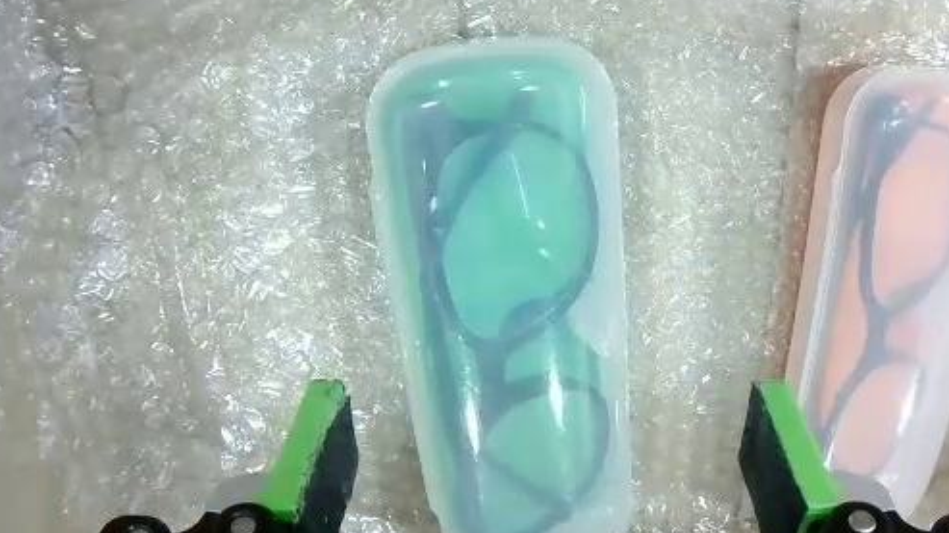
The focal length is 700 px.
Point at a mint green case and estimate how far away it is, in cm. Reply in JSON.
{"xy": [489, 133], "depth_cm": 16.8}
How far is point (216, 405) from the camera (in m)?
0.195
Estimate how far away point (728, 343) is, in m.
0.212
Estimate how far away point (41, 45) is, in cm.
13.9
